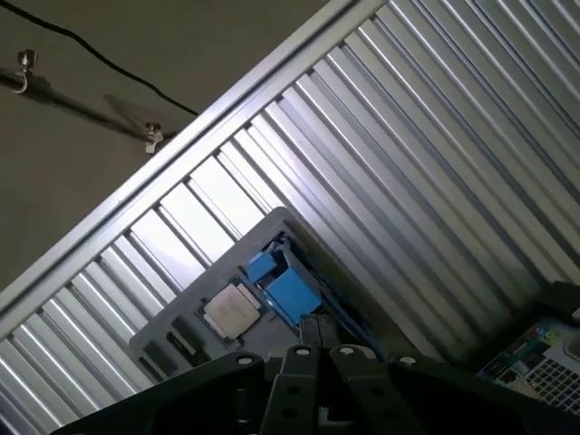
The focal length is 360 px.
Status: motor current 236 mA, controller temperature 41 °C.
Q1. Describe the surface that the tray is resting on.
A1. It rests on a shiny, ribbed metal surface with a raised edge.

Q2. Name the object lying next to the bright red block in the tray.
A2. The block is blue, not red; a pale square piece is beside it.

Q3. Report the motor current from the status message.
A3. 236 mA

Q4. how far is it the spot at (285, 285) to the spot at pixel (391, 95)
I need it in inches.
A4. 9.5

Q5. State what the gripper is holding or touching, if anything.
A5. The gripper is over the tray, but it isn't clear whether it is touching or holding anything.

